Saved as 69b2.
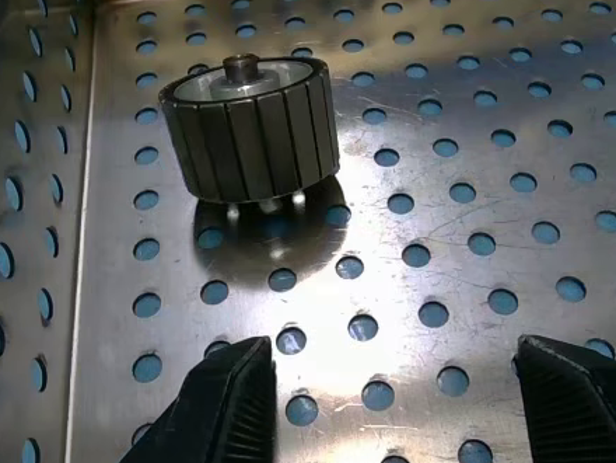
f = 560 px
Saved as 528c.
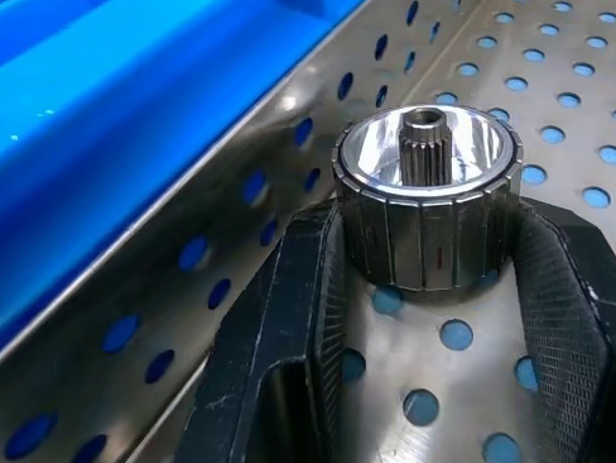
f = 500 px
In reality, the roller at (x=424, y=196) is 3 cm wide.
